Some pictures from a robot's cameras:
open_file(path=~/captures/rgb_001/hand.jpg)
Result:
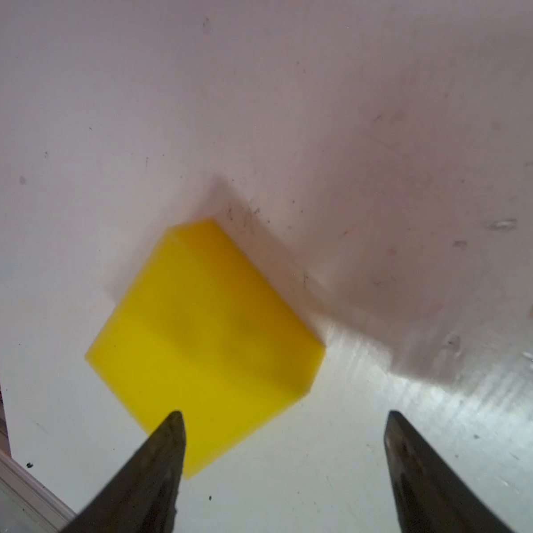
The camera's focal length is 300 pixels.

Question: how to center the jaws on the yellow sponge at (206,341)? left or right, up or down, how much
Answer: 27 mm left, 15 mm up.

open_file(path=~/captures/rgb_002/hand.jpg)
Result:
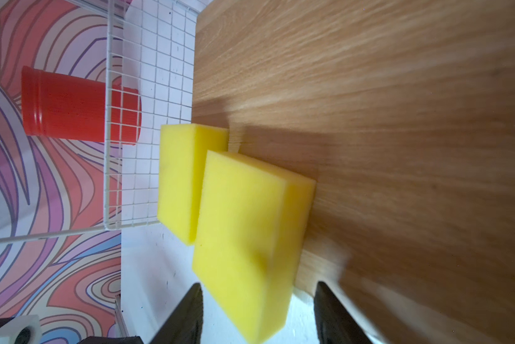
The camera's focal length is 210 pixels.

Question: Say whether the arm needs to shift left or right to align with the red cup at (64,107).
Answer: Left.

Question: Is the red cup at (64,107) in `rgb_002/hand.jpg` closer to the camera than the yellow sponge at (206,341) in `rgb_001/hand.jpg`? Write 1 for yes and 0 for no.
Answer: 0

